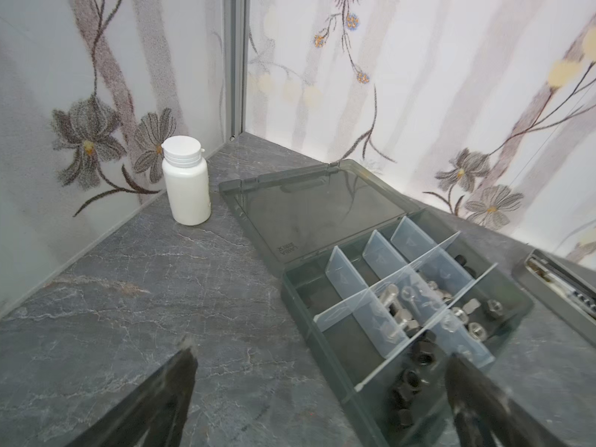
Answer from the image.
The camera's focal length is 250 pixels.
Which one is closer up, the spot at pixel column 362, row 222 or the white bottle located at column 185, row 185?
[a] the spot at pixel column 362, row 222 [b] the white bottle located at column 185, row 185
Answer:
[b]
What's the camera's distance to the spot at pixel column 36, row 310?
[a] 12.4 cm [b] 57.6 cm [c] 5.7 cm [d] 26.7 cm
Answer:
[d]
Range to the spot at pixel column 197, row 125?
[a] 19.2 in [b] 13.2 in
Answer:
[a]
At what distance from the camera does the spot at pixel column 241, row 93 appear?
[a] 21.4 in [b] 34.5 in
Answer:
[a]
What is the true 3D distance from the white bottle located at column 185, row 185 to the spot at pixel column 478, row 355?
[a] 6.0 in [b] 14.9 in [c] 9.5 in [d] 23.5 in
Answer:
[b]
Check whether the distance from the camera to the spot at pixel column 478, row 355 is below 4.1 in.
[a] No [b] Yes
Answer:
[a]
